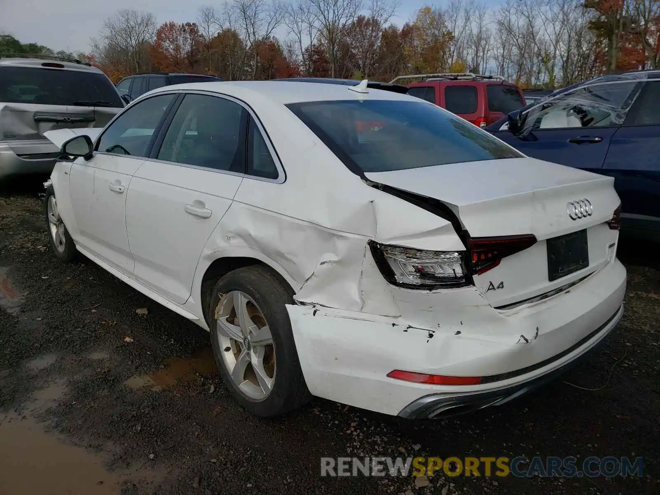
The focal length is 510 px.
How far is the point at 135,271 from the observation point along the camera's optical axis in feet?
10.9

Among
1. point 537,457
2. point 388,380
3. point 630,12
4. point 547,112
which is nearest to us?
point 388,380

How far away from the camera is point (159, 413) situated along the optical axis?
257cm

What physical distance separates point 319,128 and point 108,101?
5.92 metres

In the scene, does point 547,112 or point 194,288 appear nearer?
point 194,288

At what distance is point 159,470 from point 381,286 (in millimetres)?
1267

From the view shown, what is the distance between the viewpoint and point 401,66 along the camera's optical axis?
94.8 ft

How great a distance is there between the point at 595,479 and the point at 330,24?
22.1m

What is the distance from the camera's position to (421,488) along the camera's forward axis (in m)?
2.11

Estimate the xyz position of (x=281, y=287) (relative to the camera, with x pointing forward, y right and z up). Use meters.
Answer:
(2.26, -0.22, -0.18)

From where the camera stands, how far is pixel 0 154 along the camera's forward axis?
636cm

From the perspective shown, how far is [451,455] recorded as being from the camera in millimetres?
2291

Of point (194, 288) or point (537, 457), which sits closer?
point (537, 457)

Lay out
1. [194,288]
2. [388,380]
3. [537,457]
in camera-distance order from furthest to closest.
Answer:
[194,288]
[537,457]
[388,380]

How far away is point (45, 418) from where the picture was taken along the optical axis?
2531 millimetres

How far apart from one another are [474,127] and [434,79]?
7992 millimetres

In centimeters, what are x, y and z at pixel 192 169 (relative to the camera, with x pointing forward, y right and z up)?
(283, -76, 43)

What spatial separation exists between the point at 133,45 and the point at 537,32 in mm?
29773

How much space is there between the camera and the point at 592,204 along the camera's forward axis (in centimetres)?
229

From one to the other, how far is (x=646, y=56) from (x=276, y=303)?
29859mm

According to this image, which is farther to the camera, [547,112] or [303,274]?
[547,112]

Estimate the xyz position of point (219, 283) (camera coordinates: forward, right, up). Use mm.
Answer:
(2553, -556, -180)

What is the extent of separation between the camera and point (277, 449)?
2.32 meters
